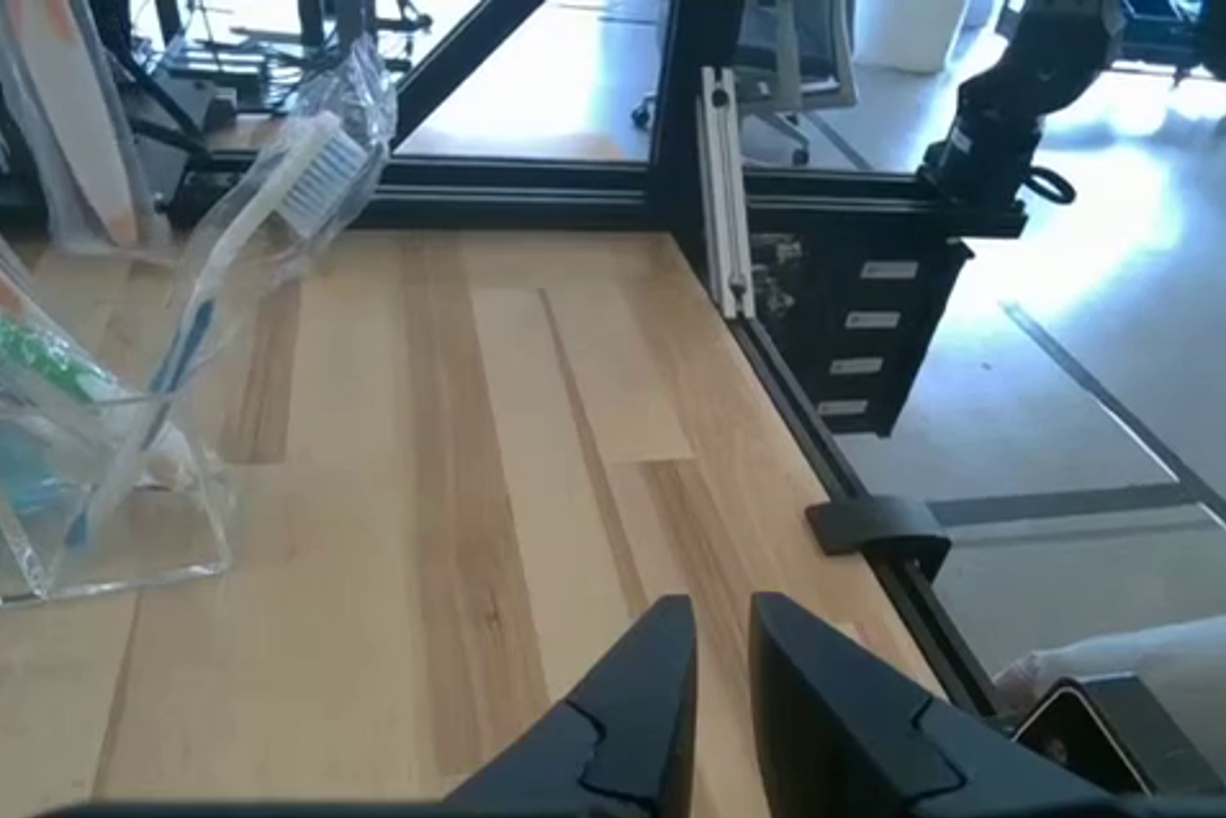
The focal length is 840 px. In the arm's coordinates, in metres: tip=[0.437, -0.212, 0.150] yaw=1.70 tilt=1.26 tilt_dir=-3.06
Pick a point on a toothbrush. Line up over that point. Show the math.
Toothbrush: at (314, 176)
Going straight down, the gripper lands: below the picture
Offset right in the picture ≈ -0.100 m
Offset up in the picture ≈ 0.143 m
Picture right, in the arm's axes = (cos(yaw), sin(yaw)) = (cos(1.70), sin(1.70)) = (-0.129, 0.992)
Picture up, in the arm's axes = (-sin(yaw), cos(yaw)) = (-0.992, -0.129)
Move = offset right × picture right + offset up × picture up = -0.100 × (-0.129, 0.992) + 0.143 × (-0.992, -0.129) = (-0.129, -0.118) m
New position = tip + move = (0.437, -0.212) + (-0.129, -0.118) = (0.308, -0.330) m
Distance to move = √((-0.129)² + (-0.118)²) = 0.175 m
Lined up before the move (within 0.02 m)? 0.175 ≥ 0.02, so no
